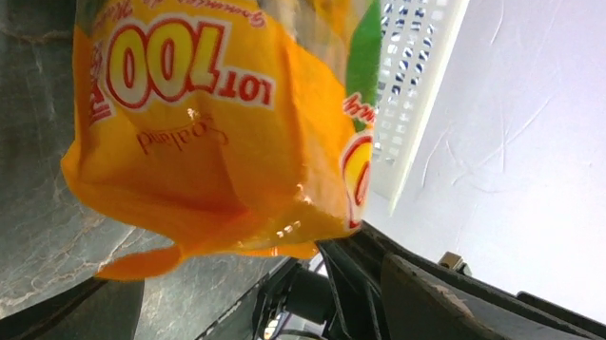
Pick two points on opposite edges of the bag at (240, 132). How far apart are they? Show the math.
Real size ≈ 8.2 cm
Edges: (75, 132), (371, 132)
Apparent size = 371 - 75 = 296 px
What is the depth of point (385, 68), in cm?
35.4
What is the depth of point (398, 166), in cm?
35.8
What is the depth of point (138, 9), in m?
0.09
